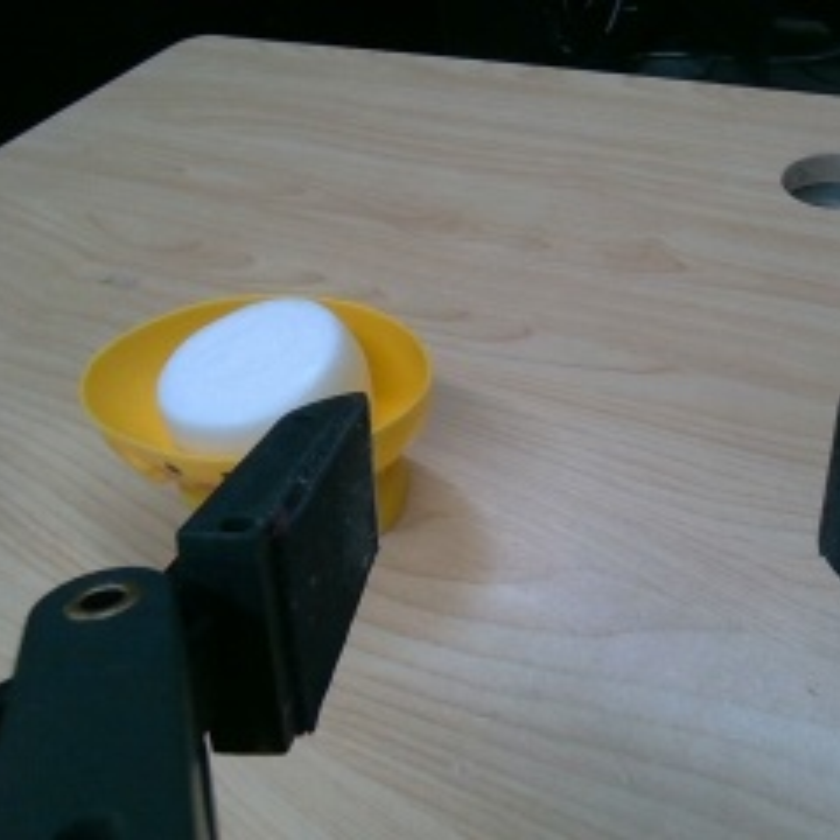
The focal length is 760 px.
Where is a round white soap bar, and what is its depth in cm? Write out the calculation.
Position in the image: (274, 358)
Opposite edges: (165, 420), (345, 327)
Apparent span = √((345 − 165)² + (420 − 327)²) = 203 px
Real span ≈ 6.2 cm
Depth = focal length × real span ÷ apparent span = 760 × 6.2 ÷ 203 = 23.2 cm
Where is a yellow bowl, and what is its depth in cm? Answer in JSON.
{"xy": [120, 379], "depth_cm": 26.7}
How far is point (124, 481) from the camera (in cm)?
30.2
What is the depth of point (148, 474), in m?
0.250
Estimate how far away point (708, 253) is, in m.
0.350
